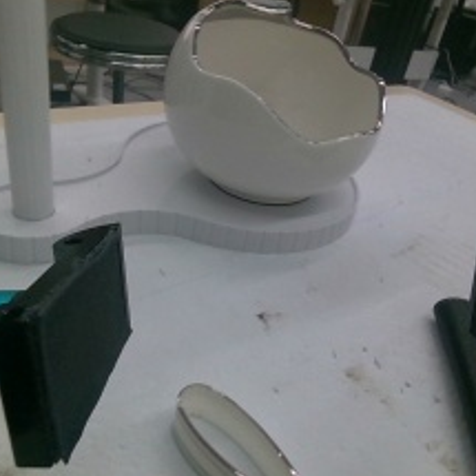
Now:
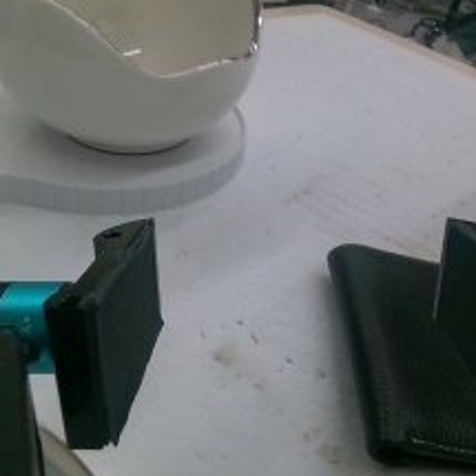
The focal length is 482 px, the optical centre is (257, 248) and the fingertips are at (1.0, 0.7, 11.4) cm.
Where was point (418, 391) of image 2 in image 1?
out of view
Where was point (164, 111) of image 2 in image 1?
[307, 172]
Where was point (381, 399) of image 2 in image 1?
out of view
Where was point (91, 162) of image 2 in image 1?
[237, 208]
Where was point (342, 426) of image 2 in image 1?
[457, 443]
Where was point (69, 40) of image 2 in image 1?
[245, 112]
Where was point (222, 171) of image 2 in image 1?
[341, 225]
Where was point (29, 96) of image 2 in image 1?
[198, 152]
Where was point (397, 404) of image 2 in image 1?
out of view
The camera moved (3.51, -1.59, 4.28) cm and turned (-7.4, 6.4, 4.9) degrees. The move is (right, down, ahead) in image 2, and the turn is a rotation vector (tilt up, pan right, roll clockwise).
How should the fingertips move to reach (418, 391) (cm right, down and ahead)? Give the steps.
Match in image 1: out of view, so can't triangulate
Estimated depth ≈ 17.3 cm
Right of the camera = (x - centre x) × depth / focal length = (418 - 257) × 17.3 / 482 = 5.8 cm
Down from the camera = (y - centre y) × depth / focal length = (391 - 248) × 17.3 / 482 = 5.1 cm
Offset = (right, down, depth) - fingertips = (5.8, 5.1, 17.3) - (1.0, 0.7, 11.4) = (4.8, 4.4, 5.9) cm
Between the fingers? no
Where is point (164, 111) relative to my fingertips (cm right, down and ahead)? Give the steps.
Match in image 1: (307, 172)
Lens distortion: small
Corrected for the turn = (307, 172) rotated by (7.4, -6.4, -4.9) degrees = (244, 105)
Disparity in x = 244 - 164 = 80 px
Pixels from centre = 244 - 257 = -13 px
Depth = (focal length × move right - pixels from centre × move ahead) / disparity = (482 × 3.51 - (-13) × 4.28) / 80 = (1691.82 - (-55.64)) / 80 = 1747.46 / 80 = 21.8 cm
Right of the camera = (x - centre x) × depth / focal length = (164 - 257) × 21.8 / 482 = -4.2 cm
Down from the camera = (y - centre y) × depth / focal length = (111 - 248) × 21.8 / 482 = -6.2 cm
Offset = (right, down, depth) - fingertips = (-4.2, -6.2, 21.8) - (1.0, 0.7, 11.4) = (-5.2, -6.9, 10.4) cm
Between the fingers? no
